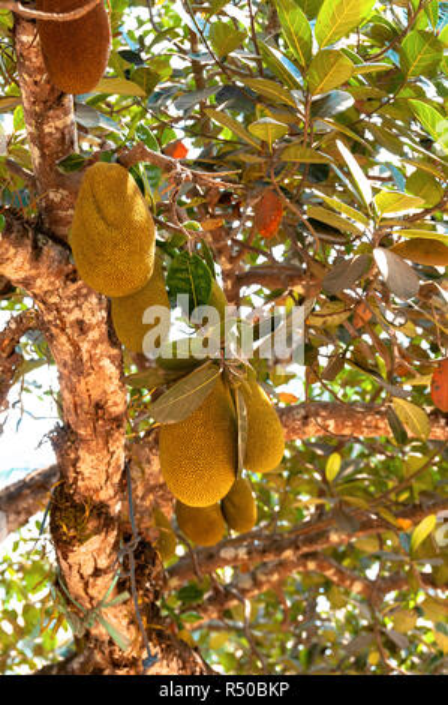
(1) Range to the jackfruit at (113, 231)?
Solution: 9.9 feet
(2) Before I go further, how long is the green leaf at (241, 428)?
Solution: 0.8 feet
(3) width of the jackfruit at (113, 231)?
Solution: 0.7 feet
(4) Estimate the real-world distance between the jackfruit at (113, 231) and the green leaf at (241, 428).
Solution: 2.1 feet
